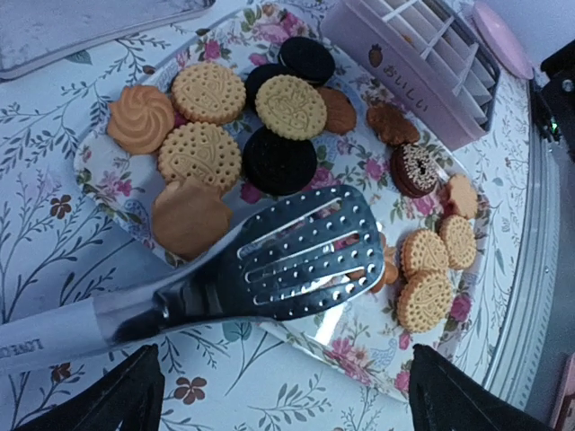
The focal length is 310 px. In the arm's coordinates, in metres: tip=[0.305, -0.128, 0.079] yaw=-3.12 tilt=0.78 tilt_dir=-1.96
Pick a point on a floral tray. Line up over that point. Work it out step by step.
Floral tray: pixel (358, 337)
Where the gripper would land: (236, 335)
Offset right in the picture ~ 0.081 m
Offset up in the picture ~ -0.006 m
Picture right, in the arm's axes = (cos(yaw), sin(yaw)) = (cos(-3.12), sin(-3.12)) = (-1.000, -0.022)
Picture up, in the arm's axes = (-sin(yaw), cos(yaw)) = (0.022, -1.000)
Move = offset right * picture right + offset up * picture up = 0.081 * (-1.000, -0.022) + (-0.006) * (0.022, -1.000) = (-0.081, 0.004) m
Goal = tip + move = (0.305, -0.128) + (-0.081, 0.004) = (0.224, -0.124) m
Length of the move = sqrt((-0.081)**2 + 0.004**2) = 0.081 m
Lined up before moving (within 0.02 m)? 0.081 >= 0.02, so no
